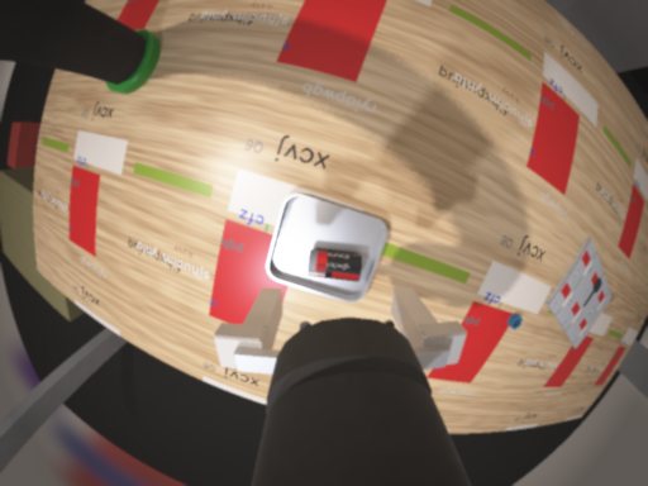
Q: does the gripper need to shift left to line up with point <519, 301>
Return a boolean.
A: false
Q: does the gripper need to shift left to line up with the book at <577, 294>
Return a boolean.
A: false
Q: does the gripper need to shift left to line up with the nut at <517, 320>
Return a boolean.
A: false
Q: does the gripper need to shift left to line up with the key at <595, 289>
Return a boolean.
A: false
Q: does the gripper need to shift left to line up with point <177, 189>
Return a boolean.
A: true
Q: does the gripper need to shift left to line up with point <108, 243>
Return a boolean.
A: true
